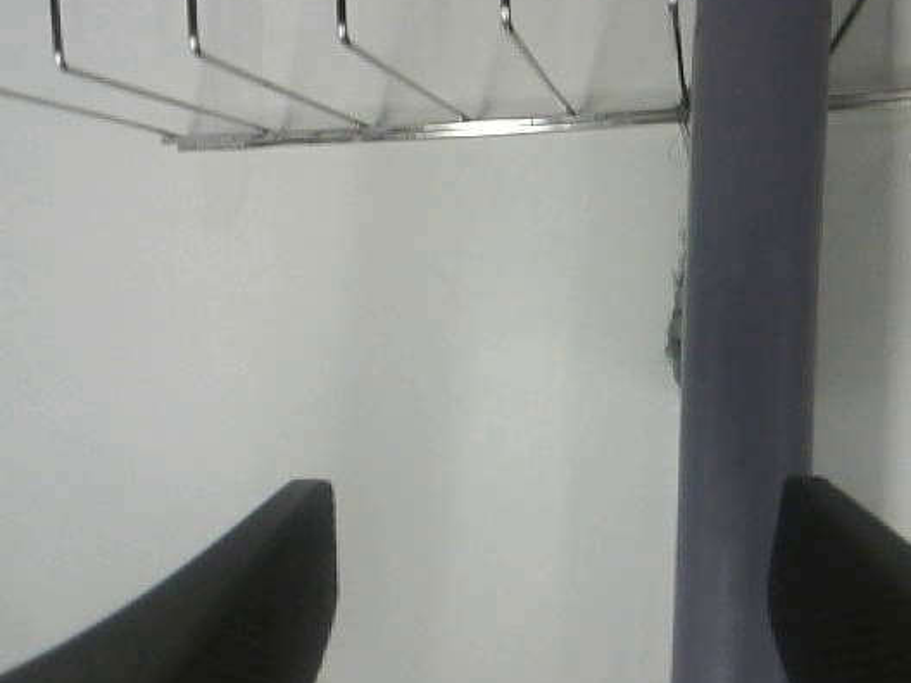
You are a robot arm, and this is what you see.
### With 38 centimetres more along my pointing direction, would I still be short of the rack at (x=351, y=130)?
no

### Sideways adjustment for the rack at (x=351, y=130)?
left by 6.9 centimetres

